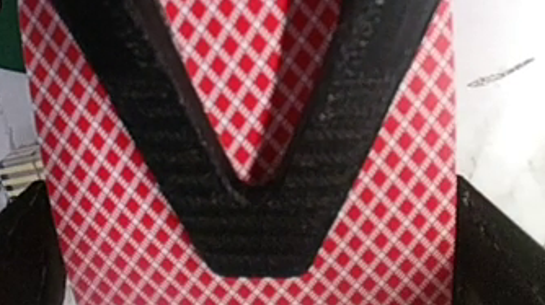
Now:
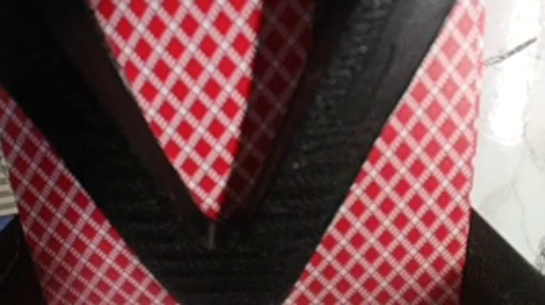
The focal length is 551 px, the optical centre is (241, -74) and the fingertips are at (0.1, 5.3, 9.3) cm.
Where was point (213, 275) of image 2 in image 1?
[244, 234]
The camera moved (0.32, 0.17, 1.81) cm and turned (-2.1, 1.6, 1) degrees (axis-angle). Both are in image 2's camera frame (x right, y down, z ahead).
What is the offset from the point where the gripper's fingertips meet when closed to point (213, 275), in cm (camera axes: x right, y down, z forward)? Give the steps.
In image 1: (244, 234)
Lens distortion: too large to triangulate
Estimated depth ≈ 5.9 cm
Right of the camera ≈ -0.4 cm
Down from the camera ≈ 4.3 cm
From the fingertips = (right, down, depth) - fingertips = (-0.4, 4.3, 5.9) - (0.1, 5.3, 9.3) = (-0.5, -1.0, -3.4) cm
Between the fingers? no
